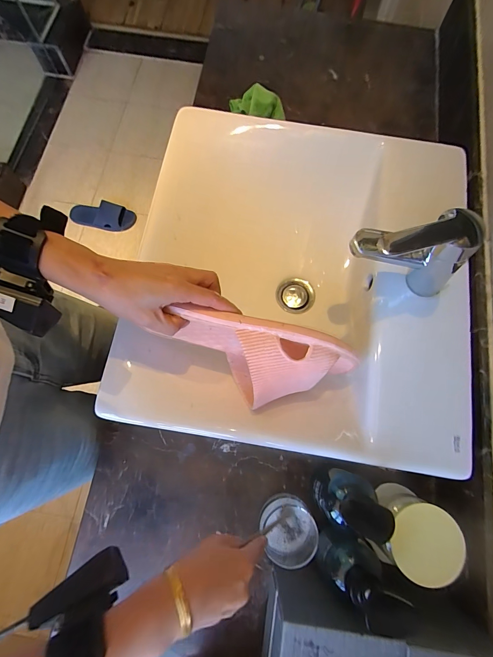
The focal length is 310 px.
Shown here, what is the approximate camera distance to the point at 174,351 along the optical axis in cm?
39.3

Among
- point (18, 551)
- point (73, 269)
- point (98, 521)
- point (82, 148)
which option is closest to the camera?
point (73, 269)

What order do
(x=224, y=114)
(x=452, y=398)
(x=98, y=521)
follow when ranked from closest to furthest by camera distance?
(x=452, y=398), (x=98, y=521), (x=224, y=114)

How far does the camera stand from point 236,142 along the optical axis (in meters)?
0.488

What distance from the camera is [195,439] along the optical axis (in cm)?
46.1

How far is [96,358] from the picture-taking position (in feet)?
1.799

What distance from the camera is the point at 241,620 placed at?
15.50 inches

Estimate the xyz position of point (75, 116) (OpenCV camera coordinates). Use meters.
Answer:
(-0.787, -0.970, 1.488)

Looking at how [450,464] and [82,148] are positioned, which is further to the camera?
[82,148]

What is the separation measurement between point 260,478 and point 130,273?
344 millimetres

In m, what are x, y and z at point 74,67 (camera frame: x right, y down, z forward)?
(-0.857, -1.297, 1.622)

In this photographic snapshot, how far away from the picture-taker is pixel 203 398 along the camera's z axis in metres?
0.368

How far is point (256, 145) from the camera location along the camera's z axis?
1.605 ft

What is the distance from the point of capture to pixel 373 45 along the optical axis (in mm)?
686

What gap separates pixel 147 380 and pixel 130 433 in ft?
0.490

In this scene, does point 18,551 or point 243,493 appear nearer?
point 243,493

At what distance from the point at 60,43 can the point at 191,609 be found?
2222mm

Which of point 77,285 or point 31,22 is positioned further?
point 31,22

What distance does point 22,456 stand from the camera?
0.343 meters

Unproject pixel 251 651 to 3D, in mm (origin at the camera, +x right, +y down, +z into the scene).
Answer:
(7, 420, 382)

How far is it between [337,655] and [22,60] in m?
2.250

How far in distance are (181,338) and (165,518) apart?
271 mm

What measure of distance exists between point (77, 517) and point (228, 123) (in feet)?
4.005
